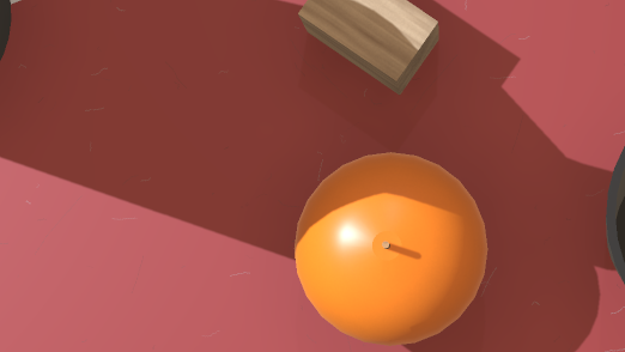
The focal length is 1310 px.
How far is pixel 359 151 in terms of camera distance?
21.50 inches

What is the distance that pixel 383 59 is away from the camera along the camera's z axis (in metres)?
0.512

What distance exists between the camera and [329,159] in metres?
0.547

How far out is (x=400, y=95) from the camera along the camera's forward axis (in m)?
0.546

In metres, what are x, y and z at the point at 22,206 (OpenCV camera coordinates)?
(-0.124, 0.013, 0.559)

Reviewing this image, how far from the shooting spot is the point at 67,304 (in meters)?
0.553

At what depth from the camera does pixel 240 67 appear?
0.554 m

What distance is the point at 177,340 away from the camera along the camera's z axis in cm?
54.7

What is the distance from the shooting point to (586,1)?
21.34 inches

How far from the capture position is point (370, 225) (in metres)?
0.475
